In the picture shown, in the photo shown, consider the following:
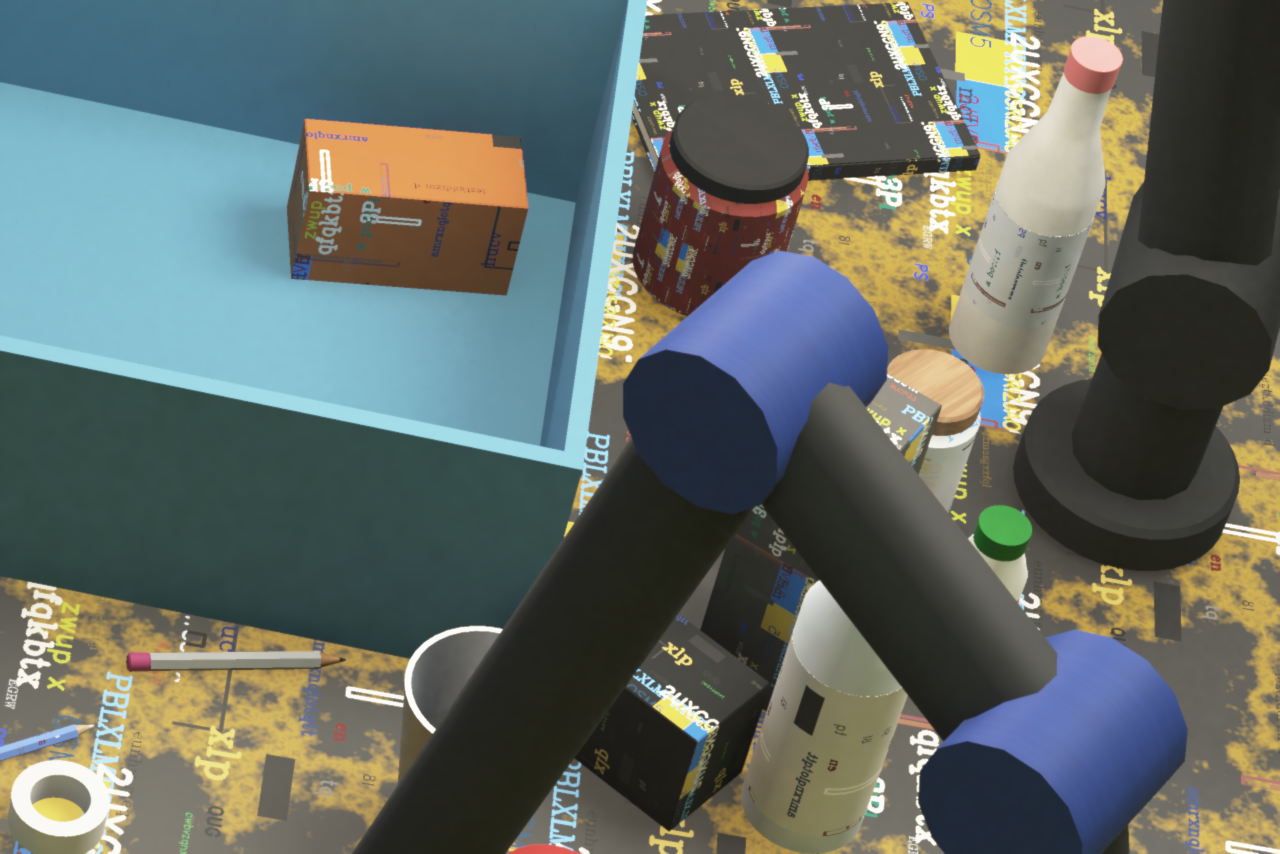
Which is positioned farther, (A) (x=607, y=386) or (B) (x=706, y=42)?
(B) (x=706, y=42)

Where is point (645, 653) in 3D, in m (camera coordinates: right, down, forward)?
(0.002, 0.098, 2.179)

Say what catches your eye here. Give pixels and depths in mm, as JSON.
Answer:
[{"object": "pencil", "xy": [229, 661], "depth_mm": 2709}]

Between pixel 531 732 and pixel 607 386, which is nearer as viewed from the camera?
pixel 531 732

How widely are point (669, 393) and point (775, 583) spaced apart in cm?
69.5

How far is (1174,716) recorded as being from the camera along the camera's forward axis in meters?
2.006

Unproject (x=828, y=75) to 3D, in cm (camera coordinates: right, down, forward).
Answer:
(11.8, -22.0, 314.0)

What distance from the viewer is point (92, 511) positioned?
2.688m

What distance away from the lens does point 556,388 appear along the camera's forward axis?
282.9 centimetres

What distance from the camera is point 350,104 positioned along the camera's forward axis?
298.8cm

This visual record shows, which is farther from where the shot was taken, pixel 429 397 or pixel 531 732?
pixel 429 397

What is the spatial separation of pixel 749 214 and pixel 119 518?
1.456 ft

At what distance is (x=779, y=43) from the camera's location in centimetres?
315.2

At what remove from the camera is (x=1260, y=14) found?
265.1cm

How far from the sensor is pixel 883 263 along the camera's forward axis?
9.998ft

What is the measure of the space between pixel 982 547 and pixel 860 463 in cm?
74.2

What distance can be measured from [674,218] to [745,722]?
0.373m

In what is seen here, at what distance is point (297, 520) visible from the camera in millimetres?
2679
